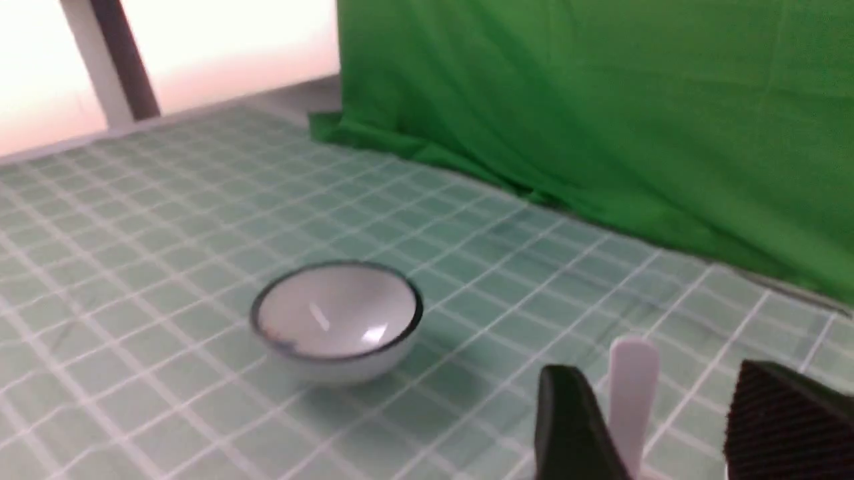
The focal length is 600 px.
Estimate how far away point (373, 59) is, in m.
0.748
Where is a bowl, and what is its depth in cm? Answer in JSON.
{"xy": [336, 312], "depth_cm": 43.1}
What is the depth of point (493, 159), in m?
0.682
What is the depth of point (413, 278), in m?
0.512
